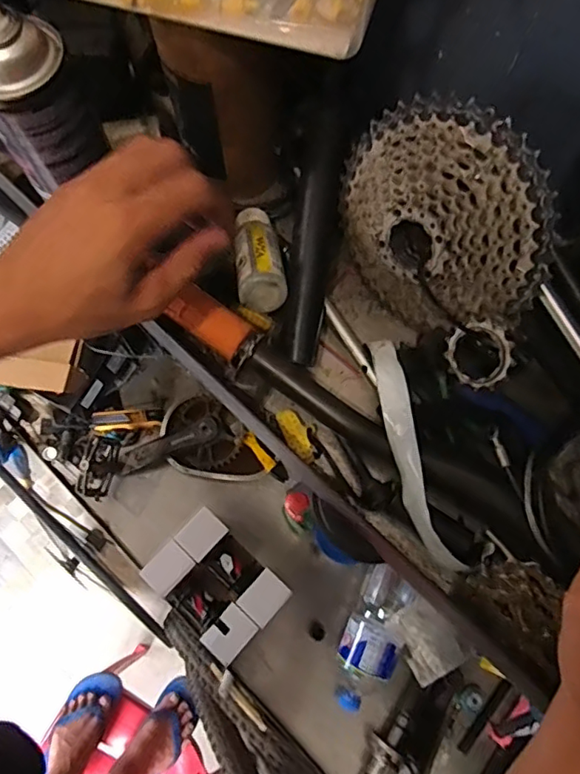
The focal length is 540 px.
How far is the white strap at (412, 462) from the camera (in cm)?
37.3
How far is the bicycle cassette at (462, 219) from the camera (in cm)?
36.8
